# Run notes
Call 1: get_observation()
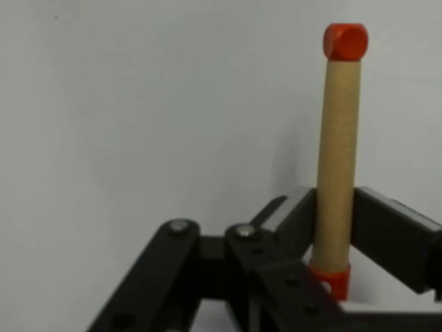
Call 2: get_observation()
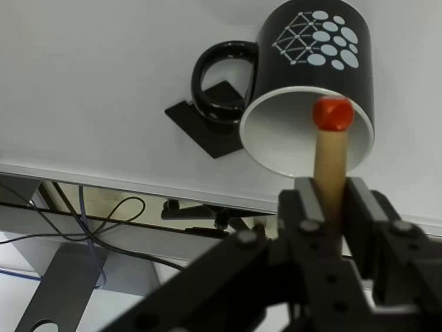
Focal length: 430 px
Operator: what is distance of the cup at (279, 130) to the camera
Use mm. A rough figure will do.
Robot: 289
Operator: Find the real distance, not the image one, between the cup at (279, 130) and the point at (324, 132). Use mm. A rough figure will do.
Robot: 133
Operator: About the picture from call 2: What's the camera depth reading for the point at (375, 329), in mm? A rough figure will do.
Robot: 79
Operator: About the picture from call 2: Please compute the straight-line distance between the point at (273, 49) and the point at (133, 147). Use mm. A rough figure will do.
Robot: 241
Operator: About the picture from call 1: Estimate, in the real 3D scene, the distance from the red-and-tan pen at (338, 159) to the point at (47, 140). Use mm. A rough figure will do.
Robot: 160
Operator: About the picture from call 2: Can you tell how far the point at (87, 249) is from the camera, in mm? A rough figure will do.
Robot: 669
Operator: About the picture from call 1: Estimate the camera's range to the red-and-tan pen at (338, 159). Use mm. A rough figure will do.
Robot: 146
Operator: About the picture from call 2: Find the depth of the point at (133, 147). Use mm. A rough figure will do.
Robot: 463
